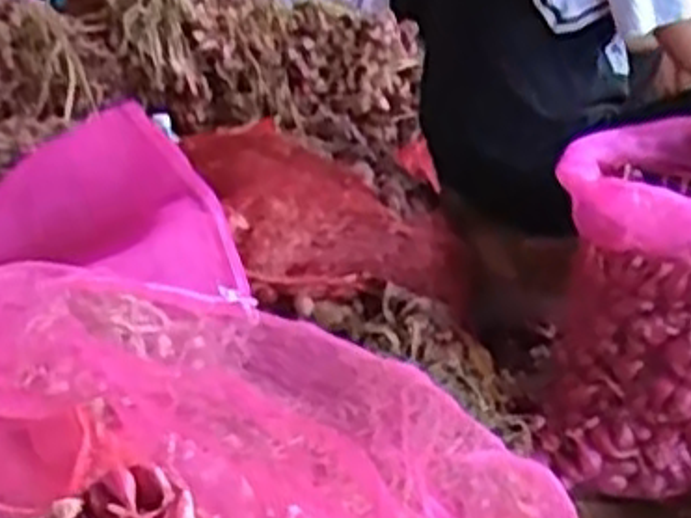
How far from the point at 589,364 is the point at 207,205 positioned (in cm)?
50.0

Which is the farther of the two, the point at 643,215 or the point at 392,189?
the point at 392,189

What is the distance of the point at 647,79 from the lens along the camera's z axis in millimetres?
1870

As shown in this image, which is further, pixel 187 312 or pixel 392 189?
pixel 392 189

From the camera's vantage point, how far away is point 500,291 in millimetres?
1585

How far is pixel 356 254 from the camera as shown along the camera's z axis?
149.3 cm

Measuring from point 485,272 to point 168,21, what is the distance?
2.704 ft

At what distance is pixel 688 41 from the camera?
1.51 meters

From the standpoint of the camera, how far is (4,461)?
3.551 feet

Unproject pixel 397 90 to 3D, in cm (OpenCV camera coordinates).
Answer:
(10.1, -32.5, 216.8)

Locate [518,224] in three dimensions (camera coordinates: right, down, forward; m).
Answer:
(0.244, -0.049, 1.573)

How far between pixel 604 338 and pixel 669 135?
28.1 centimetres

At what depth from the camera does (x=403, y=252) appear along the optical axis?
1.50 metres

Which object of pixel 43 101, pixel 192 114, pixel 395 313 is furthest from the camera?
pixel 192 114

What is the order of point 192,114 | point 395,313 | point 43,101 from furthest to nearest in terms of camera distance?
point 192,114
point 43,101
point 395,313

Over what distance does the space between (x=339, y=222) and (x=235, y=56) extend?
78.1 centimetres

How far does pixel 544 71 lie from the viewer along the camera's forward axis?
1.52 metres

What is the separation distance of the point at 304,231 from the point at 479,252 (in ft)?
0.87

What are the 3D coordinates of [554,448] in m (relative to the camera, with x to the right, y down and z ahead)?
(0.245, 0.223, 1.309)

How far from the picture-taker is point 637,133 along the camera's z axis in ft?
4.51

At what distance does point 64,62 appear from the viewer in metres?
1.85

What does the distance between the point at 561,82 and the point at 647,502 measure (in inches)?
22.34
